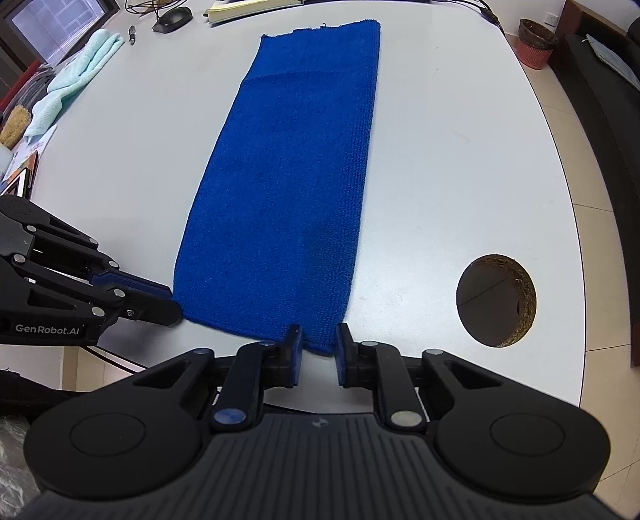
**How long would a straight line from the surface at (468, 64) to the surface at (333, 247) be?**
25.0 centimeters

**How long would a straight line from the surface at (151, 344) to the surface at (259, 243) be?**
11.1 centimeters

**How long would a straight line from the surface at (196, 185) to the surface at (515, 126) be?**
28.2 centimeters

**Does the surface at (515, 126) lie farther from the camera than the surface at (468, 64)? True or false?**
False

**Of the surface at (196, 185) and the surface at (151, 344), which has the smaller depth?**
The surface at (151, 344)

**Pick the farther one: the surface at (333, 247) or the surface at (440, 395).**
The surface at (333, 247)

